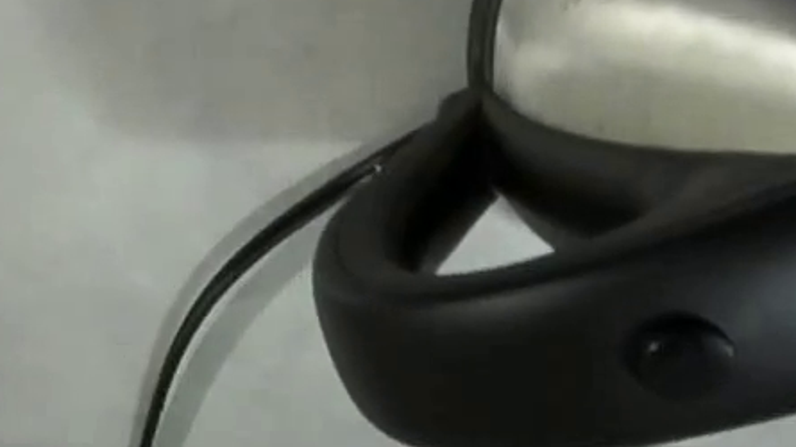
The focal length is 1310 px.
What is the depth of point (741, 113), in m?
0.26
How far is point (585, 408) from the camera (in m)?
0.22
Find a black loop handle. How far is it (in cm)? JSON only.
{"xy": [498, 353], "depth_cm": 22.3}
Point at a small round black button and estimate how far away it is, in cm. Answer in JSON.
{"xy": [680, 353], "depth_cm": 22.0}
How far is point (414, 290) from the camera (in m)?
0.23
